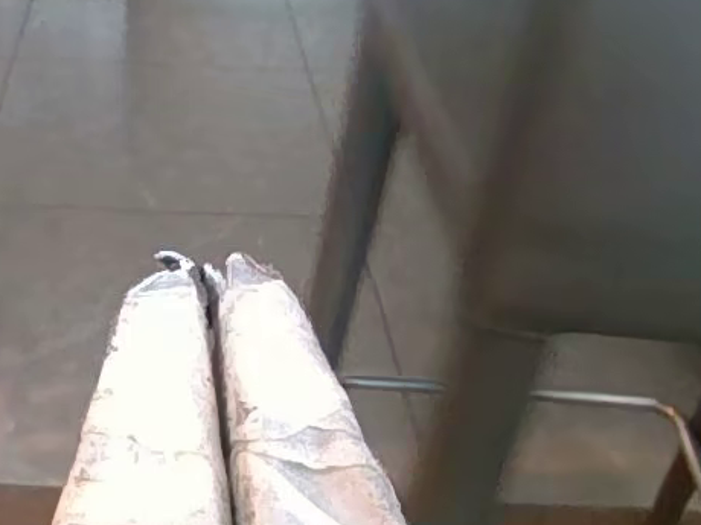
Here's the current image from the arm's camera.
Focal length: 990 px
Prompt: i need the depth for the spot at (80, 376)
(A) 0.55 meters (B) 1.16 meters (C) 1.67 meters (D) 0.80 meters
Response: (B) 1.16 meters

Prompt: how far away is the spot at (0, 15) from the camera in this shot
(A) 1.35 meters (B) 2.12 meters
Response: (B) 2.12 meters

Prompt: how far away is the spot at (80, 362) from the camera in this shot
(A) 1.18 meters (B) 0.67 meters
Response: (A) 1.18 meters

